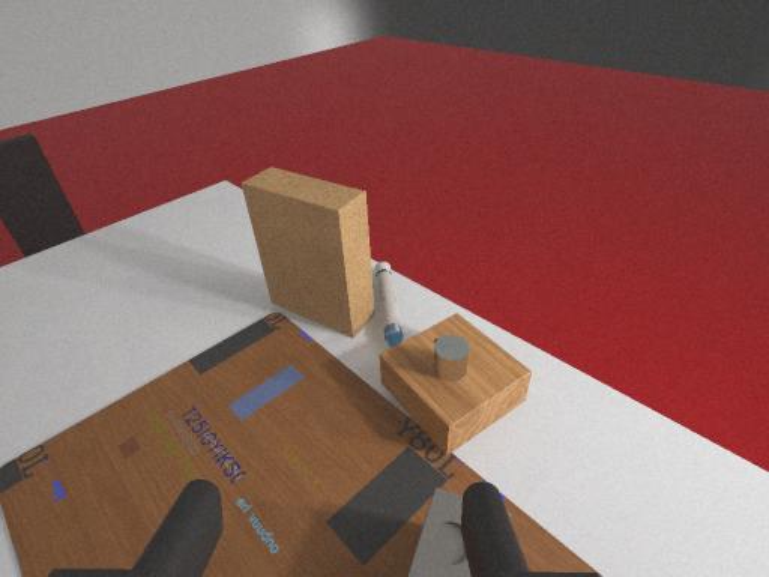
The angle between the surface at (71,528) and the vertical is 90°.
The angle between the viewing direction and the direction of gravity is 51°.
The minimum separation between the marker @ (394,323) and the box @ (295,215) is 0.006 m.
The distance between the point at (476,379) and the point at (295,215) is 0.204 m.
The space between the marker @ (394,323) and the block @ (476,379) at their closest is 0.004 m.
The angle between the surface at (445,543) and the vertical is 90°.
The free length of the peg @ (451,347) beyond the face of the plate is 0.024 m.
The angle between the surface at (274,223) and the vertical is 0°.
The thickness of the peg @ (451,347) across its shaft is 0.027 m.
